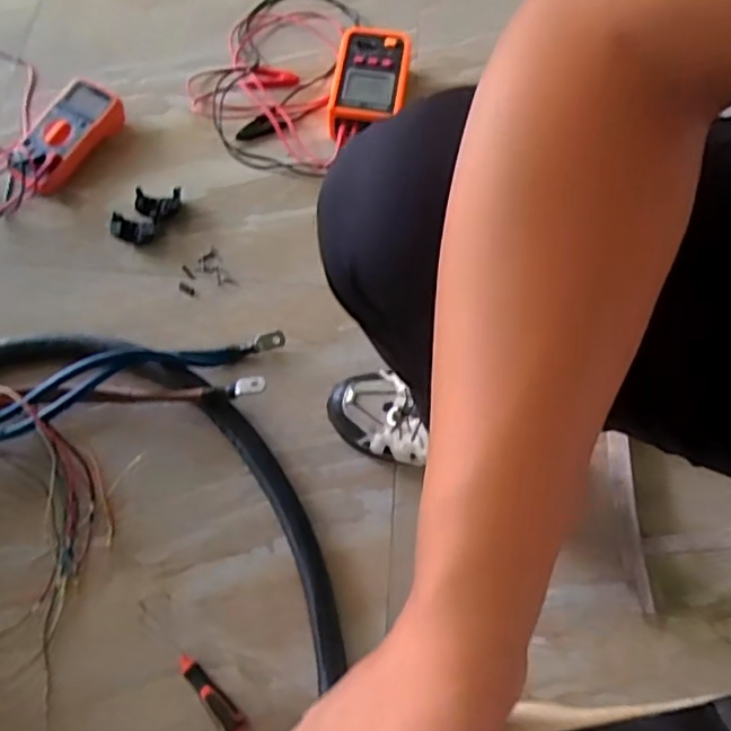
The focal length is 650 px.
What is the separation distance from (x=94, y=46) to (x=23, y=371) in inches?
22.19

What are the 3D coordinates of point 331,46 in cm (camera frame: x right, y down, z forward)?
(-5.5, -50.7, 103.6)

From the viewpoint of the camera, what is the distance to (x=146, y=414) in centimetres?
76.8

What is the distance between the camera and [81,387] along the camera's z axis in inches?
28.48

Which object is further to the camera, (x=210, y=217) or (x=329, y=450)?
(x=210, y=217)

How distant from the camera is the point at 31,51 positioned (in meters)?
1.01

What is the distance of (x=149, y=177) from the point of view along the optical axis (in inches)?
36.60

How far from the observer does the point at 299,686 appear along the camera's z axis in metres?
0.67

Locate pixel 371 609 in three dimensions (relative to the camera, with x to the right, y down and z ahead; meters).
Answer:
(0.007, 0.263, 0.697)

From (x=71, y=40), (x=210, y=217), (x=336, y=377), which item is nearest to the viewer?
(x=336, y=377)

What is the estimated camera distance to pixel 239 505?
73.9cm

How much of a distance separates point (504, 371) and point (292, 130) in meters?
0.83

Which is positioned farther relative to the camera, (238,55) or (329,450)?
(238,55)

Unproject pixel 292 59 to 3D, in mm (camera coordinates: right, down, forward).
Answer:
(-114, -480, 1021)

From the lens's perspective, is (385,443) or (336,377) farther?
(336,377)

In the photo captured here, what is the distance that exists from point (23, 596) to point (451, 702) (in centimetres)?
64.8

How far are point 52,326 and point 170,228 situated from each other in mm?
206

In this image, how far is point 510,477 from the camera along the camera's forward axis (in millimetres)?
223

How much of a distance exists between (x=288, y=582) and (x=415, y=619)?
0.52m

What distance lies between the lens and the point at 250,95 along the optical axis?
983 millimetres

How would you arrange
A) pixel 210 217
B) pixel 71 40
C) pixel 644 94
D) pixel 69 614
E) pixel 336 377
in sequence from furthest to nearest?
pixel 71 40 > pixel 210 217 > pixel 336 377 > pixel 69 614 > pixel 644 94

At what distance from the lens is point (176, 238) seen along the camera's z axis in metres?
0.90

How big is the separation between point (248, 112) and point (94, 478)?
569 millimetres
